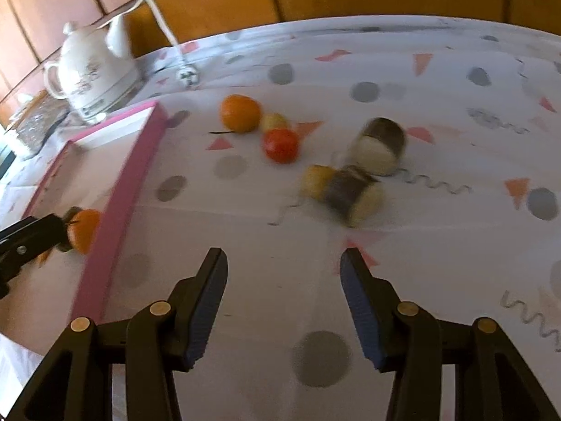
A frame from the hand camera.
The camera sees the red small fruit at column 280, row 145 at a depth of 21.9 cm.
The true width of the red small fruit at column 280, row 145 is 2.9 cm.
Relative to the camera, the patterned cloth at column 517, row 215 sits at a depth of 14.4 cm.
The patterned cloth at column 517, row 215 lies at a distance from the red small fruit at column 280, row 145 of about 18.7 cm.
